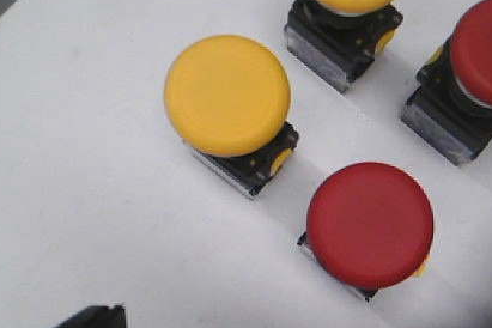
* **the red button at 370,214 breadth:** 1.5 inches
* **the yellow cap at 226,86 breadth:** 1.5 inches
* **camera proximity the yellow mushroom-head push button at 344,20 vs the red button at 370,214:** the red button
